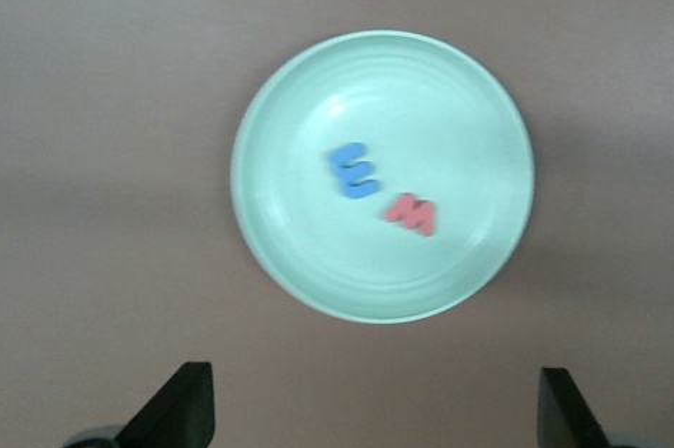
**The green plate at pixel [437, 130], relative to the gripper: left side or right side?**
right

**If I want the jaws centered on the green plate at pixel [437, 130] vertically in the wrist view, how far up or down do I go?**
up by 8.1 cm

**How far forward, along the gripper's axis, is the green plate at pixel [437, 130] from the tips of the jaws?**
23.4 cm

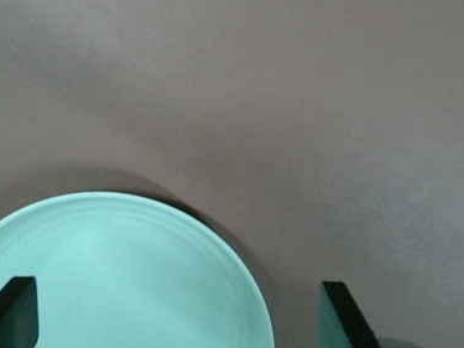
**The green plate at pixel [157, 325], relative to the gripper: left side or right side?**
left

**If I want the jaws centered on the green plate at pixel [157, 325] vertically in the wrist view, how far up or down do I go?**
down by 7.6 cm

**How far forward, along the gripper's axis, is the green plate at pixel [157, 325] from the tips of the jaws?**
12.9 cm

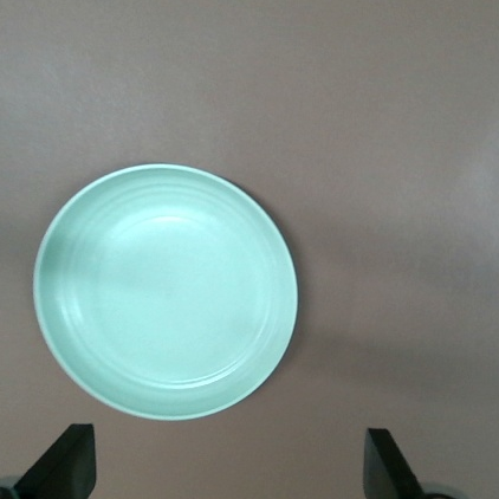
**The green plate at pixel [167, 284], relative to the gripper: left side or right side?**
left

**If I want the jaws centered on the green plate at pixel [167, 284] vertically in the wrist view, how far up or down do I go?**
up by 3.8 cm

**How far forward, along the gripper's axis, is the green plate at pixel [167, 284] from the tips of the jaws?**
20.8 cm

